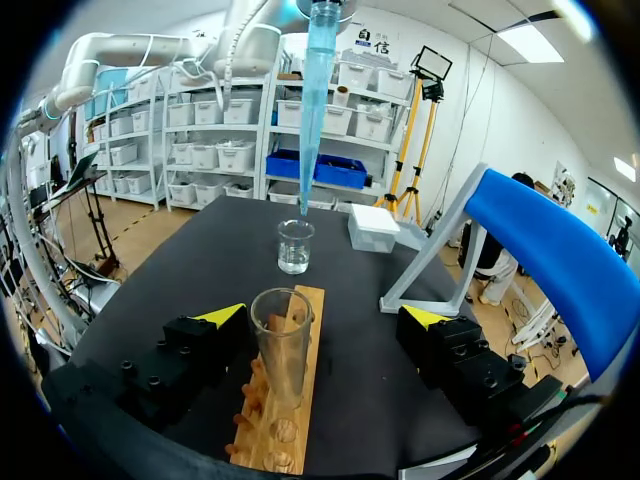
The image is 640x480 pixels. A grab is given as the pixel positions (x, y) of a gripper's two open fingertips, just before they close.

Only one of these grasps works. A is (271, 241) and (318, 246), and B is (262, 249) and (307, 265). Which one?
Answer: A

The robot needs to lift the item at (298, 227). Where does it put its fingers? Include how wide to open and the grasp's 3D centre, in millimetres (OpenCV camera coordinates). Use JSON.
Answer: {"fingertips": [[271, 241], [317, 245]], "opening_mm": 85, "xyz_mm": [-54, 18, 381]}

